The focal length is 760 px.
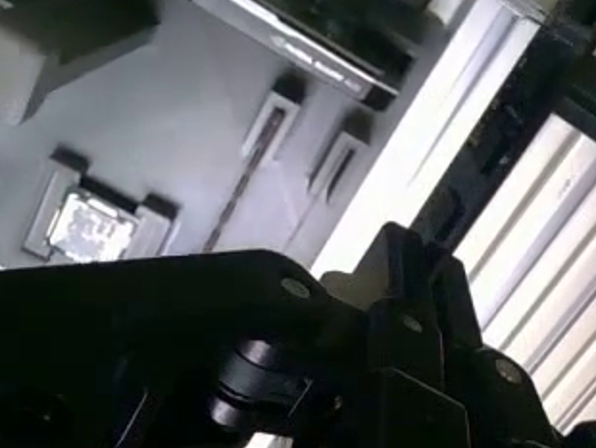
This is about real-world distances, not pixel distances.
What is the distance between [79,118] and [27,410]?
32.1cm

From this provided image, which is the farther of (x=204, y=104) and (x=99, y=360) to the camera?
(x=204, y=104)

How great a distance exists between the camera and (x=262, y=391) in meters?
0.105

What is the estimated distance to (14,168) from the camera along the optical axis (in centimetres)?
38.9

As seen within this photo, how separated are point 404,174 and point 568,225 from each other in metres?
0.089

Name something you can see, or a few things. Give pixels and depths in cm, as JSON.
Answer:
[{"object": "ram", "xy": [489, 147], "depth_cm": 15.0}]

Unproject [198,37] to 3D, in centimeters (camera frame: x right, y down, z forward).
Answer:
(-4.3, -8.3, 35.8)

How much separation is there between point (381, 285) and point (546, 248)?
280 millimetres

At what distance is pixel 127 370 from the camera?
88 millimetres

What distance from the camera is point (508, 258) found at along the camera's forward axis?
389 mm

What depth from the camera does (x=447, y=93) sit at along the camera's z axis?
0.362 m

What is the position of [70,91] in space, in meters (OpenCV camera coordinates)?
(-0.104, -0.060, 0.373)

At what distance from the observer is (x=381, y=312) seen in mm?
113

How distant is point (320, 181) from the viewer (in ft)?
1.186

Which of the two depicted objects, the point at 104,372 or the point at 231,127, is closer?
the point at 104,372

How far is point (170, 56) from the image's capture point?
0.362m

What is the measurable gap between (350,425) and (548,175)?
306 millimetres

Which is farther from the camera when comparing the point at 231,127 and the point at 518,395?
the point at 231,127
